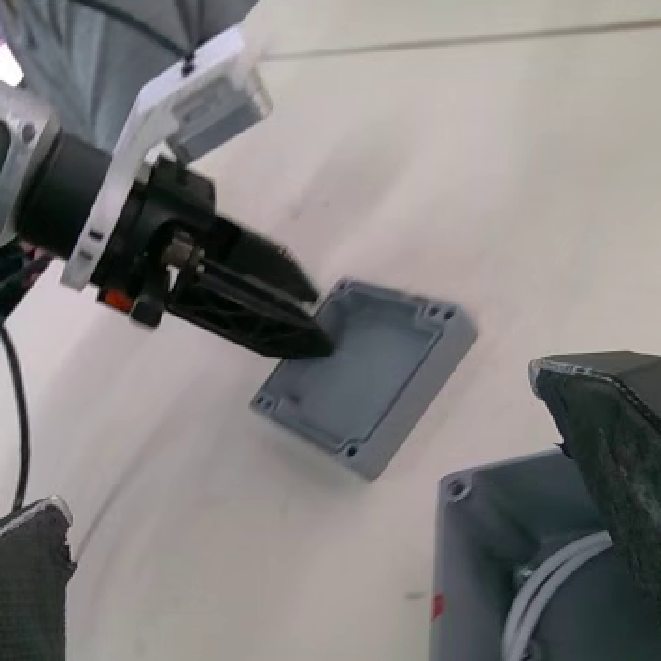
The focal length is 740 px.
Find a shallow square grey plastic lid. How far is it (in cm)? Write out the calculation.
Pixel: (357, 400)
Opposite edges: (313, 442), (416, 295)
Apparent span = √((416 − 313)² + (442 − 295)²) = 179 px
Real span ≈ 7.2 cm
Distance from the camera = focal length × real span ÷ apparent span = 740 × 7.2 ÷ 179 = 29.8 cm
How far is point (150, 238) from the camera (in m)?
0.291
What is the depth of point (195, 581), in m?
0.297
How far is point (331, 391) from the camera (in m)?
0.298
